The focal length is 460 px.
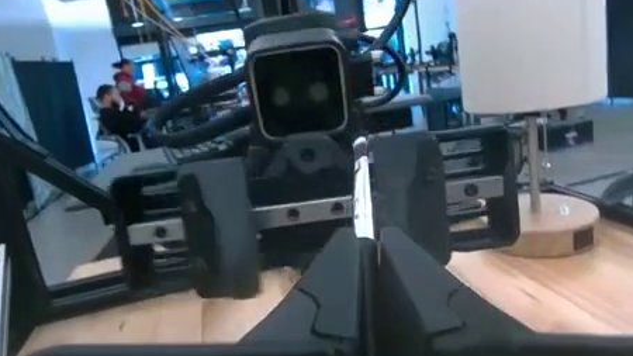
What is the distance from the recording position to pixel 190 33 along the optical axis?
486.8cm

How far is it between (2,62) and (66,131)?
87.3 cm

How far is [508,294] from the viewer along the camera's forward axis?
457 mm

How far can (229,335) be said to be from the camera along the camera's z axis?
46.1 centimetres

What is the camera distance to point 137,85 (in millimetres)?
4675

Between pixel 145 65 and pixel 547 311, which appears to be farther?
pixel 145 65

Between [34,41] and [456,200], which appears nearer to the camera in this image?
[456,200]

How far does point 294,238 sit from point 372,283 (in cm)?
12.2

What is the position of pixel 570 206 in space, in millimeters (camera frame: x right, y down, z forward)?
(319, 35, 568)

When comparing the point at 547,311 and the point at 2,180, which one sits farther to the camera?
the point at 2,180

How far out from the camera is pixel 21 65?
445.7 centimetres

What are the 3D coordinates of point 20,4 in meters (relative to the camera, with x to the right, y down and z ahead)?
(-2.958, -1.730, 4.525)

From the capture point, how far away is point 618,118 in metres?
4.544

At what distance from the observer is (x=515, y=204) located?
203 millimetres

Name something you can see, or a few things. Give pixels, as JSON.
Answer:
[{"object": "thin brush", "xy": [362, 199]}]

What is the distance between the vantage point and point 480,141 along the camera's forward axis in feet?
0.680

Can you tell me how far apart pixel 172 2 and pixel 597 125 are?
4.490 m

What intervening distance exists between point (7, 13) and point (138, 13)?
1.230 m
